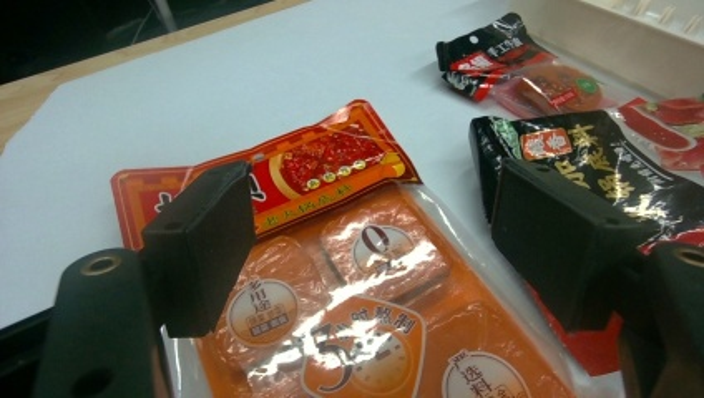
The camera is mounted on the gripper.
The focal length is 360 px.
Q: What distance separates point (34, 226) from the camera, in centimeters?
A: It's roughly 23.3 cm from the lens.
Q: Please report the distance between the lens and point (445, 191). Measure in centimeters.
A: That's 24.3 cm.
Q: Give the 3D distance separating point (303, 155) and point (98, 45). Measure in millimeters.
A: About 1928 mm, straight-line.
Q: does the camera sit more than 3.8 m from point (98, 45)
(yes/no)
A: no
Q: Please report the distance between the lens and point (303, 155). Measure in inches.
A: Estimated at 10.1 in.
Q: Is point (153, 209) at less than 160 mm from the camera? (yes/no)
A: no
